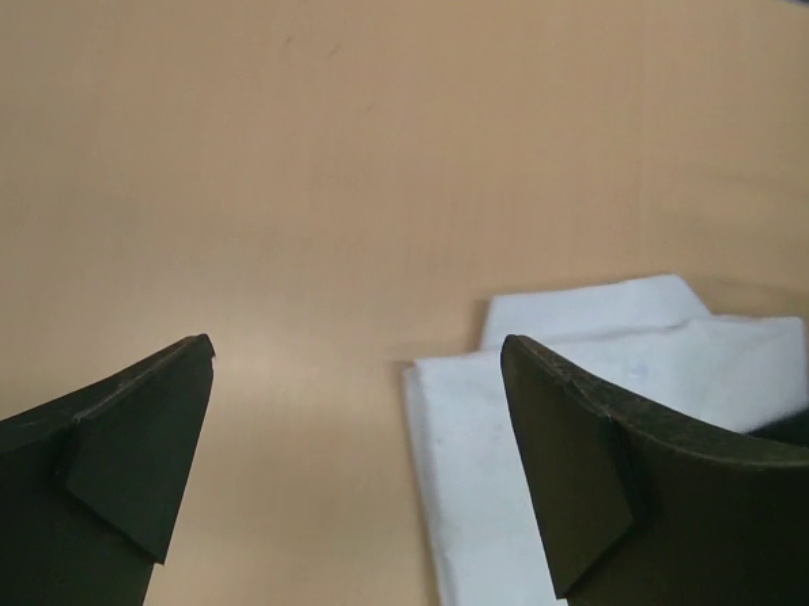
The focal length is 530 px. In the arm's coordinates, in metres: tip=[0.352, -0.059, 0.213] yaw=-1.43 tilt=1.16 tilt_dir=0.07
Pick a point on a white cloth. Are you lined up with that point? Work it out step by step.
White cloth: pixel (732, 371)
Where the gripper would land, going straight down: (321, 393)
Gap right in the image: about 0.295 m
Gap up in the image: about 0.017 m
Image right, in the arm's axes = (cos(yaw), sin(yaw)) = (cos(-1.43), sin(-1.43)) = (0.140, -0.990)
Image up, in the arm's axes = (-sin(yaw), cos(yaw)) = (0.990, 0.140)
Move = gap right * image right + gap up * image up = 0.295 * (0.140, -0.990) + 0.017 * (0.990, 0.140) = (0.058, -0.290) m
Target = tip + move = (0.352, -0.059) + (0.058, -0.290) = (0.410, -0.349) m
Length of the move = sqrt(0.058^2 + (-0.290)^2) = 0.296 m
Lined up (within 0.02 m)? 0.296 >= 0.02, so no
